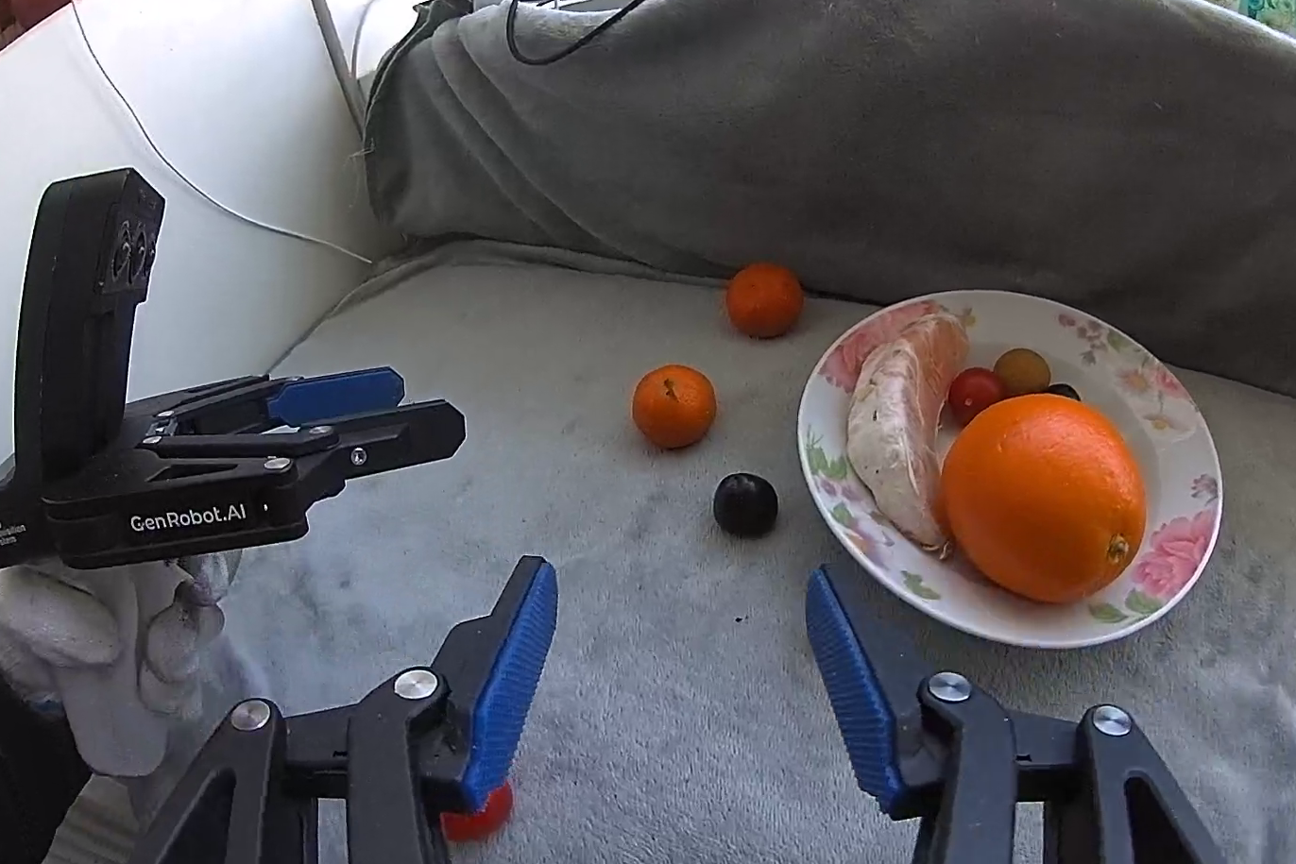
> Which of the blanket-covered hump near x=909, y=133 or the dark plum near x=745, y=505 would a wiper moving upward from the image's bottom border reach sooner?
The dark plum
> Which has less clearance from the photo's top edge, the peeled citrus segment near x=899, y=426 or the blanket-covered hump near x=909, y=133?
The blanket-covered hump
